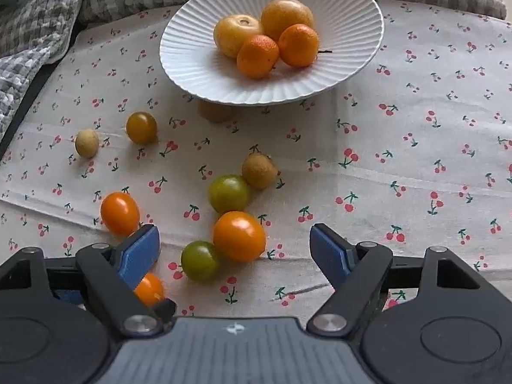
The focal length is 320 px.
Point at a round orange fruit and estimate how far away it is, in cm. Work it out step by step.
Position in the image: (257, 57)
Edges: (241, 47), (273, 65)
Size in pixels = √((273 - 241)² + (65 - 47)²) = 37 px
True size ≈ 3.0 cm
Depth = focal length × true size / size in pixels = 320 × 3.0 / 37 = 25.9 cm
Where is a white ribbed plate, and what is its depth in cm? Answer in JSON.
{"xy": [348, 18], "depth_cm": 27.5}
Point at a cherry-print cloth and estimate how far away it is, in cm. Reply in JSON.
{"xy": [453, 141], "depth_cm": 22.1}
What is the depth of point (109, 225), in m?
0.231
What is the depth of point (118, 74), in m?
0.355
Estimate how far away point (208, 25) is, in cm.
32.1
